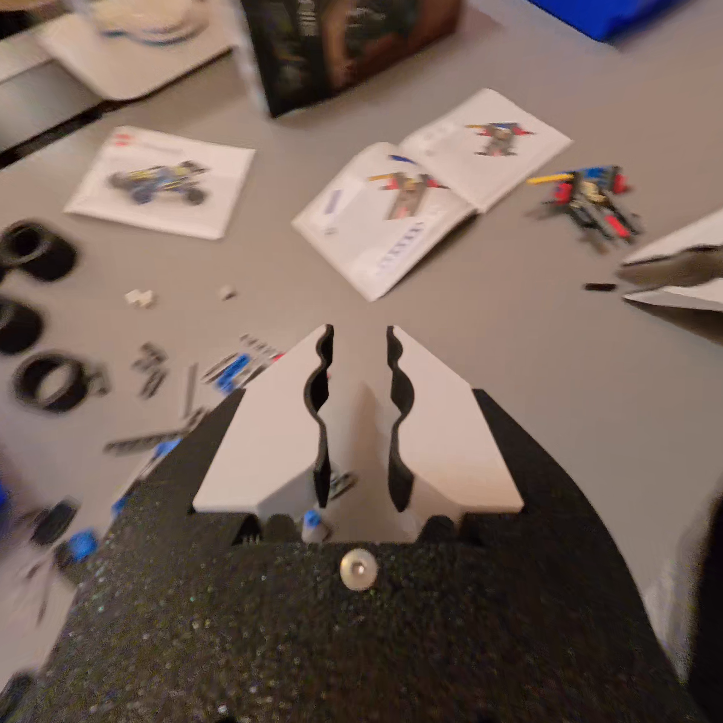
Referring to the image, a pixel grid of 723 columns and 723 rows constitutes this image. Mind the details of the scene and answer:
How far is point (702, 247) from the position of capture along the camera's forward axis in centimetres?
21.0

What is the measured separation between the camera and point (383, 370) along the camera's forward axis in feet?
0.737

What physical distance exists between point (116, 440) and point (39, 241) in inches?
7.20

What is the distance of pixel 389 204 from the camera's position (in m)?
0.248

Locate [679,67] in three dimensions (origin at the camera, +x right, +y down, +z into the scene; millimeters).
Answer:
(351, -325, 335)

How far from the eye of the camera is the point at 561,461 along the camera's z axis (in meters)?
0.206

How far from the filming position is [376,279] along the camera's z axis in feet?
0.798

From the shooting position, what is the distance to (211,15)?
0.347 metres

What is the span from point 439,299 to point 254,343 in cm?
14.8

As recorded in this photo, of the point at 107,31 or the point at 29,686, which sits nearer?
the point at 29,686

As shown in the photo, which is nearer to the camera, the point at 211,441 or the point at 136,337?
the point at 211,441

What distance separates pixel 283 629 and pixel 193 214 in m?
0.305

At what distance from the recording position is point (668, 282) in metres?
0.250

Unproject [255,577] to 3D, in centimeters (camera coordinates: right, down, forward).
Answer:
(-1.7, 3.5, 4.9)

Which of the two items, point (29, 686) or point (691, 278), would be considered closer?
point (29, 686)

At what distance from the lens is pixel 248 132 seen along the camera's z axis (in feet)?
0.972

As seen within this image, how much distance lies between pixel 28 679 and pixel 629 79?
27.04 inches

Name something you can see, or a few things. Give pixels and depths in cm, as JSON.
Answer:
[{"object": "small black pin", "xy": [598, 286], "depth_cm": 24.7}, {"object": "partly built assembly", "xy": [587, 196], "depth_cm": 25.9}, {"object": "open instruction booklet", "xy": [426, 188], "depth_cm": 24.9}, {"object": "dark box", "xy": [348, 47], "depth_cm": 28.4}]
